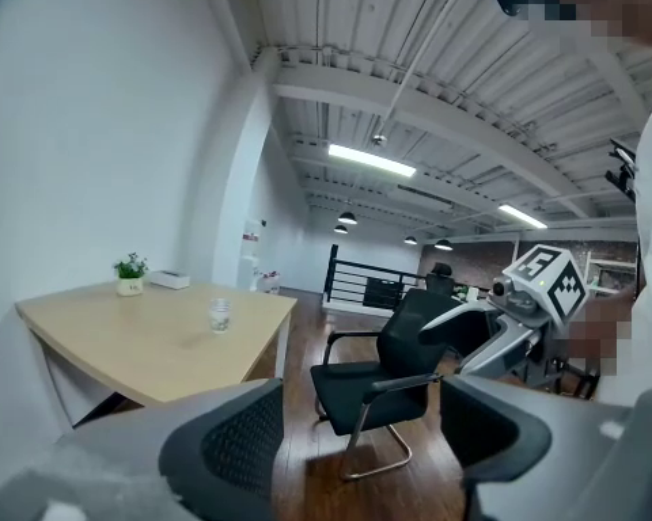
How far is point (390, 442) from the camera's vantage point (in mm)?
953

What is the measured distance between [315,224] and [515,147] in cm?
412.2

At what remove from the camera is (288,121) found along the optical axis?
111.90 inches

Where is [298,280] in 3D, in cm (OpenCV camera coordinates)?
(-68.5, 48.0, 501.1)

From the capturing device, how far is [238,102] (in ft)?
4.856

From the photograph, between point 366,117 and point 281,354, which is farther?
point 366,117

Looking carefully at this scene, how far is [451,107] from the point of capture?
66.74 inches

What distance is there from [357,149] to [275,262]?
259.6cm

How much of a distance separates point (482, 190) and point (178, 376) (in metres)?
4.740

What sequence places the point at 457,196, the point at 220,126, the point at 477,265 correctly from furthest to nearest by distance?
the point at 477,265 > the point at 457,196 > the point at 220,126

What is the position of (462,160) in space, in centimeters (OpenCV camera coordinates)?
(209.4, -161.8, 263.6)

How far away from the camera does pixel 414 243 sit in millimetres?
4725

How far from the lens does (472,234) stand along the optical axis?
180.01 inches

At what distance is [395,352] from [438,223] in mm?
4647

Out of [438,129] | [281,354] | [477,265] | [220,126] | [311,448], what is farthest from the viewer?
[477,265]

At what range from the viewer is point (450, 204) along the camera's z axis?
405.8 cm

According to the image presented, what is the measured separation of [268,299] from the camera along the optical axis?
116.0 centimetres

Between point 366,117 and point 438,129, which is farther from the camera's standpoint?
point 366,117

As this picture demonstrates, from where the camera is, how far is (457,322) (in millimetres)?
225

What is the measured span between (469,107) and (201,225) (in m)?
2.896

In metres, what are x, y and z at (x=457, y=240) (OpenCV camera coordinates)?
(3.449, -0.562, 4.763)

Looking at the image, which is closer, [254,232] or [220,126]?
[220,126]

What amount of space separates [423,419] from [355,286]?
312.4 centimetres
